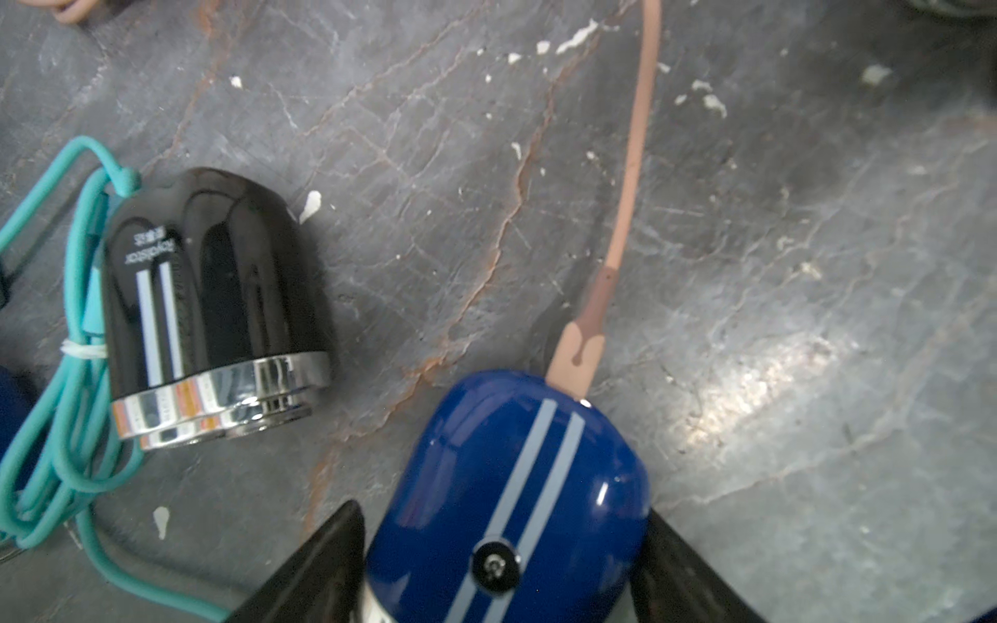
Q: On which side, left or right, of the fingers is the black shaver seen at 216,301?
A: Left
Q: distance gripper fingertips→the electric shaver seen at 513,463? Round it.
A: 3 centimetres
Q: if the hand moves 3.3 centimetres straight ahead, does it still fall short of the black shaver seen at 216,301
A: No
